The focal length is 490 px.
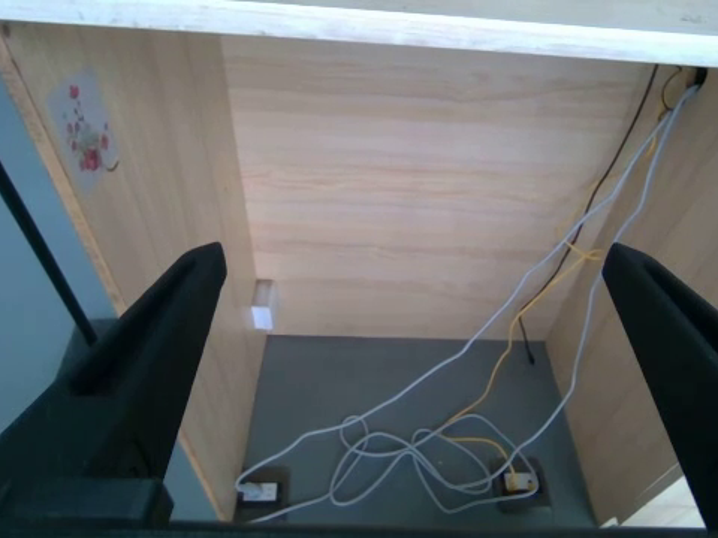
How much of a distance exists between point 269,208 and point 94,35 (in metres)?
0.571

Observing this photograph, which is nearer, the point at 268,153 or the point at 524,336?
the point at 268,153

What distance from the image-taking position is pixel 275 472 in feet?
3.510

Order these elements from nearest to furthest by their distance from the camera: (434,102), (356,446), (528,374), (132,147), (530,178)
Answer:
(132,147) → (434,102) → (530,178) → (356,446) → (528,374)

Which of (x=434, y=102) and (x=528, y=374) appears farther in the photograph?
(x=528, y=374)

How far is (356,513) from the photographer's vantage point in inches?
40.46

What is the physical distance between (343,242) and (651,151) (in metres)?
0.594

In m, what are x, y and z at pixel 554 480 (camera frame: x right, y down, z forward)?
(0.422, 0.458, 1.070)

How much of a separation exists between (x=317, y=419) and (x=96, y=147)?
32.71 inches

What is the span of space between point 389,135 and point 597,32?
0.606 m

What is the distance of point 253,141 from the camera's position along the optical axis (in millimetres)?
902

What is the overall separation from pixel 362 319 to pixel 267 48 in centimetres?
66.1

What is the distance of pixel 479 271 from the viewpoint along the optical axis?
112.6 cm

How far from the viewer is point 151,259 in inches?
22.99

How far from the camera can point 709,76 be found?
2.504 ft

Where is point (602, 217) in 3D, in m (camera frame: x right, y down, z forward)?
(0.487, -0.101, 1.000)

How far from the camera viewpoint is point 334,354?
4.097 ft

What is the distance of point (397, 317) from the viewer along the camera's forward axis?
123.9 cm

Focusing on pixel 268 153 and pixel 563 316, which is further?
pixel 563 316

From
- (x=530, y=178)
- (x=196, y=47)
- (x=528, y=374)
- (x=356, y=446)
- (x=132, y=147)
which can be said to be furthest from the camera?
(x=528, y=374)

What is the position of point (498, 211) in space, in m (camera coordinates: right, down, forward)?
(0.281, -0.112, 1.010)

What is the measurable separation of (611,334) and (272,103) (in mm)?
770

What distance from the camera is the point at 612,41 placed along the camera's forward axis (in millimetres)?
303
